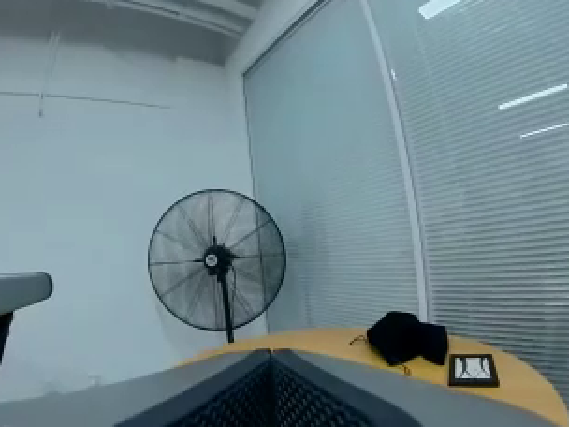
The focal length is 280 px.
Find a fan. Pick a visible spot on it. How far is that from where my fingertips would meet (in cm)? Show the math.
Where the fingertips would meet: at (265, 338), depth ≈ 10.7 cm
Fan: at (218, 255), depth ≈ 142.9 cm
Forward = object depth − fingertip depth = 142.9 − 10.7 = 132.2 cm
Right of the fingertips ≈ -32.7 cm
Down from the fingertips ≈ 20.4 cm
Total distance = √(forward² + right² + down²) = √(132.2² + (-32.7)² + 20.4²) = 137.7 cm
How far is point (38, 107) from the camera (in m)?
1.22
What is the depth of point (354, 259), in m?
1.21
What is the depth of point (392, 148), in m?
1.06
